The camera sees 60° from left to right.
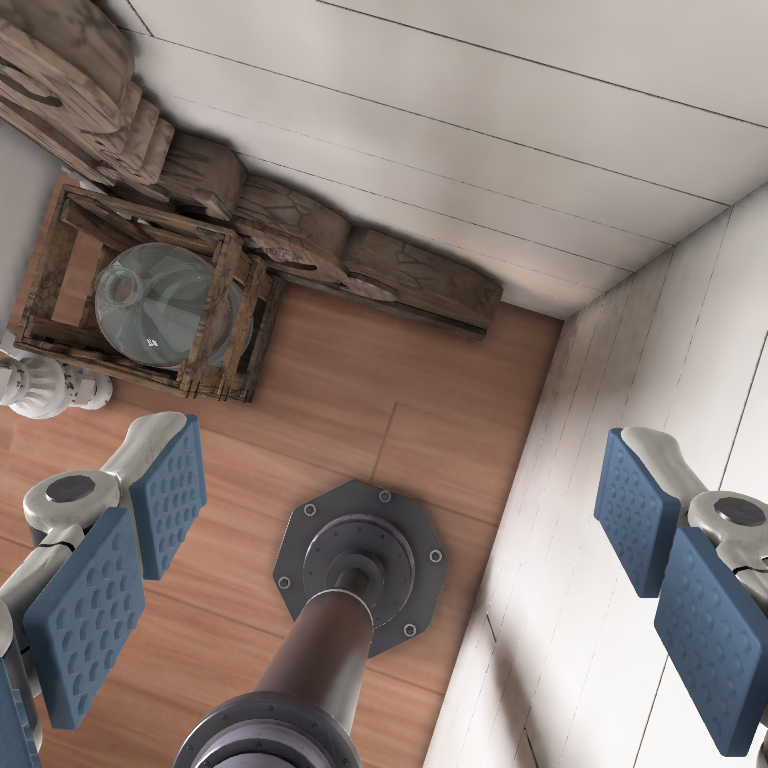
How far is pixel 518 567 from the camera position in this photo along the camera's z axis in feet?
3.666

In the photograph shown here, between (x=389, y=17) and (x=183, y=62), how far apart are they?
0.326 m

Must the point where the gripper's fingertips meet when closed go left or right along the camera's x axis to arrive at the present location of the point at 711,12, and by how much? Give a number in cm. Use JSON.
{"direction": "right", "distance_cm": 20.4}

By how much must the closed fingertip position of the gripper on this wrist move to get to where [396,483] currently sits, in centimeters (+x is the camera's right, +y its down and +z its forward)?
(2.4, 20.0, 132.0)

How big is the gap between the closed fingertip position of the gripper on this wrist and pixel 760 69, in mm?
472

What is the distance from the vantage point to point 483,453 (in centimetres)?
145.1

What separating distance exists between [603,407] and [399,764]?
0.984m

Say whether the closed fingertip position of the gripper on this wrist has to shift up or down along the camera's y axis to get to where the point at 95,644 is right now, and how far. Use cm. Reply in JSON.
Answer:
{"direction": "down", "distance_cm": 1.9}

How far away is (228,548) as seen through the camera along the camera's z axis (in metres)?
1.472

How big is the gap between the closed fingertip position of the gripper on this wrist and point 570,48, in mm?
475

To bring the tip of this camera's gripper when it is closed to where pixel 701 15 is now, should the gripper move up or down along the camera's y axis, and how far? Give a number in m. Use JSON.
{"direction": "up", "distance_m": 0.257}

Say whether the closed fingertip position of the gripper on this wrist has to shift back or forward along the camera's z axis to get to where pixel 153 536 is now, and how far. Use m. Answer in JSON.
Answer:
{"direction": "back", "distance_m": 0.017}

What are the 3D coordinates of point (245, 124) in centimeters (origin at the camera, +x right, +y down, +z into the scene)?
(-18.6, -34.9, 88.6)

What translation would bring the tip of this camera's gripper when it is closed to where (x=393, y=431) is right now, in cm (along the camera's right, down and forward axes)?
(1.8, 8.5, 132.6)

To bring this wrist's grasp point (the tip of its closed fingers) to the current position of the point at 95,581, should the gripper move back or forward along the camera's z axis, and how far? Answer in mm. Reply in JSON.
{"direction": "back", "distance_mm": 40}

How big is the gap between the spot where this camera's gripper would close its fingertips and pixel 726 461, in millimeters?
455

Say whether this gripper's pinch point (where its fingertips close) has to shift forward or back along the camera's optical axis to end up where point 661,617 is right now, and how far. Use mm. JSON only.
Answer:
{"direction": "back", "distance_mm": 24}

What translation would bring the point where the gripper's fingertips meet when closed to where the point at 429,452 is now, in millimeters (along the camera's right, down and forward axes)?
(97, 131, 1319)

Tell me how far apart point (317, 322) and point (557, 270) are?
0.594m

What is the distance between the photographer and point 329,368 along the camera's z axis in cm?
148.0
